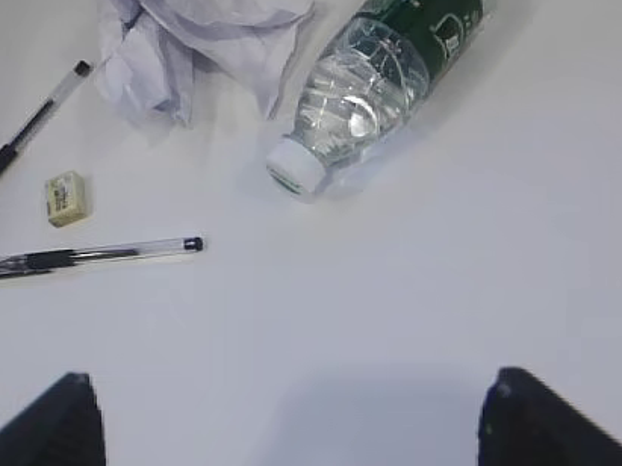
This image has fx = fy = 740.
- camera-to-surface at x=29, y=142 distance: 52.1 centimetres
- camera depth of the surface at x=306, y=280: 40.2 centimetres
- distance between the surface at x=311, y=433 and the surface at x=24, y=162: 28.9 centimetres
- deeper object, the surface at x=315, y=347 vs the surface at x=24, y=162: The surface at x=24, y=162
- real distance the surface at x=306, y=280 to the surface at x=389, y=221: 5.6 centimetres
- deeper of the surface at x=392, y=450 and the surface at x=389, y=221: The surface at x=389, y=221
- the surface at x=311, y=433 range from camera: 35.9 centimetres
